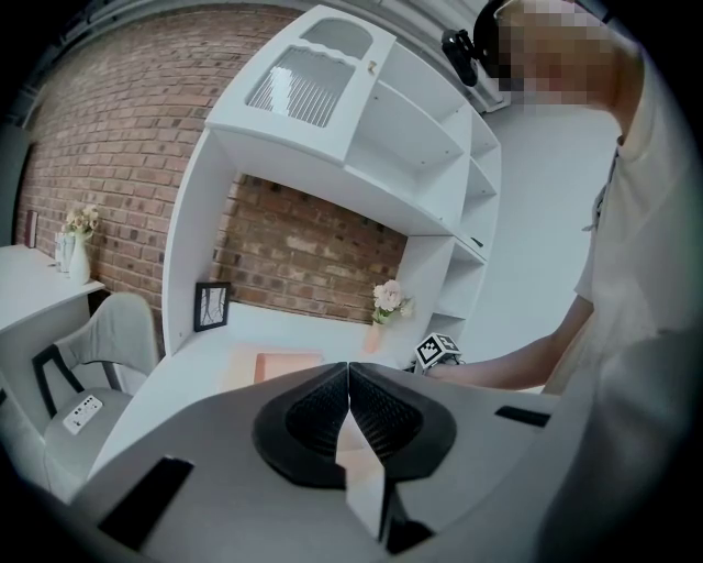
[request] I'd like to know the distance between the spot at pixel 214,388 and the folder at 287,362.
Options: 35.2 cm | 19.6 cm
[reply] 19.6 cm
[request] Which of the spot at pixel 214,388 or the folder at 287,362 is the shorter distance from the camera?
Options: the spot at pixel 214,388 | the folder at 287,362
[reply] the spot at pixel 214,388
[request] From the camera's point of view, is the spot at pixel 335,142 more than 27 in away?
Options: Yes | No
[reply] No
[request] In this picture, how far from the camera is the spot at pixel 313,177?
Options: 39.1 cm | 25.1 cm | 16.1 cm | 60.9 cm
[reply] 39.1 cm
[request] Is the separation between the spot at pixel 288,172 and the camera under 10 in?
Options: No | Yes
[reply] No
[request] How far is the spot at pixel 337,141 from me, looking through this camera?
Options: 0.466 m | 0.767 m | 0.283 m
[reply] 0.283 m
